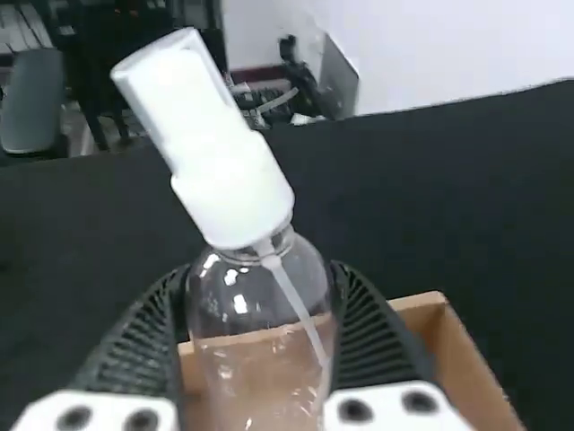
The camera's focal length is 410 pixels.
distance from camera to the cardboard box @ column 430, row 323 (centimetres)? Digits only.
20.2

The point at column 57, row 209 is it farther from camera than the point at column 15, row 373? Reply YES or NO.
YES

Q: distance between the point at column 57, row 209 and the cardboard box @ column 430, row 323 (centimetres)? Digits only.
28.5

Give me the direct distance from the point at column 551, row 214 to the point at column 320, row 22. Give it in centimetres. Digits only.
111.1

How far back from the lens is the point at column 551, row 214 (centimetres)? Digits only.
29.9

